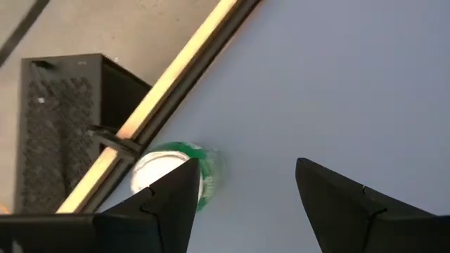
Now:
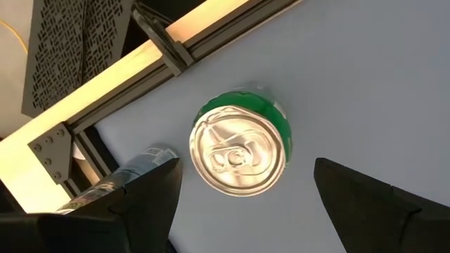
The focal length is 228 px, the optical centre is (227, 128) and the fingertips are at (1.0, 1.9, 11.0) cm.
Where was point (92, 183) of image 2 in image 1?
out of view
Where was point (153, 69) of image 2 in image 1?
[114, 166]
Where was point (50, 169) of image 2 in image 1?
out of view
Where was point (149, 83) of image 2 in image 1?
[115, 177]
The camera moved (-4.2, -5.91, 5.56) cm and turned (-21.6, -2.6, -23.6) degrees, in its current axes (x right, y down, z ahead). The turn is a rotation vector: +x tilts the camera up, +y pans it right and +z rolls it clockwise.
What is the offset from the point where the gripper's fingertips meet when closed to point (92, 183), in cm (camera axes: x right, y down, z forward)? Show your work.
In image 1: out of view, so can't triangulate
Depth by eye ≈ 27.1 cm
Right of the camera ≈ -16.2 cm
Down from the camera ≈ 6.5 cm
From the fingertips = (right, down, depth) - fingertips = (-16.2, 6.5, 27.1) - (1.0, 1.9, 11.0) = (-17.2, 4.6, 16.1) cm
Between the fingers? no
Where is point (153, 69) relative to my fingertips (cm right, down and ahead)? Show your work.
In image 1: (114, 166)
Lens distortion: small
With the camera's turn undone = (114, 166) rotated by (21.6, 2.6, 23.6) degrees = (134, 33)
Parallax in y = 33 - 69 = -36 px
Pixels from centre = 33 - 128 = -95 px
Depth = (focal length * move down - pixels from centre * move ahead) / parallax = (228 * (-5.91) - (-95) * 5.56) / (-36) = (-1347.48 - (-528.2)) / (-36) = -819.28 / (-36) = 22.8 cm
Right of the camera = (x - centre x) * depth / focal length = (153 - 227) * 22.8 / 228 = -7.4 cm
Down from the camera = (y - centre y) * depth / focal length = (69 - 128) * 22.8 / 228 = -5.9 cm
From the fingertips = (right, down, depth) - fingertips = (-7.4, -5.9, 22.8) - (1.0, 1.9, 11.0) = (-8.4, -7.8, 11.8) cm
Between the fingers? no
